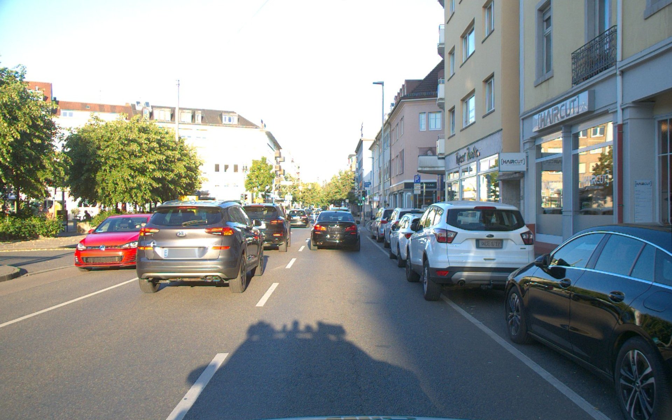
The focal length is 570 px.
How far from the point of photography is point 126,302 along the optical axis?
9.50m

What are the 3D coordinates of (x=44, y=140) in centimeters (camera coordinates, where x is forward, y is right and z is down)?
(2669, -1402, -298)

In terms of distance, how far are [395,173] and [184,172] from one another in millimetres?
25907

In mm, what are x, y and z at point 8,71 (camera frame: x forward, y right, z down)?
(25301, -14909, -5760)

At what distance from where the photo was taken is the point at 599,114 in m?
14.4

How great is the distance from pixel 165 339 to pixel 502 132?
711 inches

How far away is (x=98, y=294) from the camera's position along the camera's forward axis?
34.3 ft

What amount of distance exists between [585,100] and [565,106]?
1264 mm

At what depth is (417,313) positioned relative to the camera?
8.55 m

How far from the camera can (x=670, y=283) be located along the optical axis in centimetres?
396

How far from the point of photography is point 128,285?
38.0 ft

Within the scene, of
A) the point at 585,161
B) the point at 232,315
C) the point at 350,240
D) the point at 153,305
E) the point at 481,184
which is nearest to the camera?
the point at 232,315

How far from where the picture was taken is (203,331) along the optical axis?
7104mm

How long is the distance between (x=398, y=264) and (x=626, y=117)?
6.95 meters

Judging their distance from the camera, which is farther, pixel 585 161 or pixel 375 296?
pixel 585 161

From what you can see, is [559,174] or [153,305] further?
[559,174]

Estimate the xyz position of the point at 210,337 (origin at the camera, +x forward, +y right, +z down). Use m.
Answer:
(6.79, -1.58, 1.50)

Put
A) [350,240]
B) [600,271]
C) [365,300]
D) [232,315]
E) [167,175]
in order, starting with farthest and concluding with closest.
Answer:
1. [167,175]
2. [350,240]
3. [365,300]
4. [232,315]
5. [600,271]

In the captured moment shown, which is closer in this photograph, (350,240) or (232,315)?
(232,315)

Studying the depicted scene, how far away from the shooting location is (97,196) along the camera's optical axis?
33411mm

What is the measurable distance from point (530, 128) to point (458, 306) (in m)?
11.6

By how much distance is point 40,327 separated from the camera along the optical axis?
7.47 m

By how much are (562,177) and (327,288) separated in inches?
357
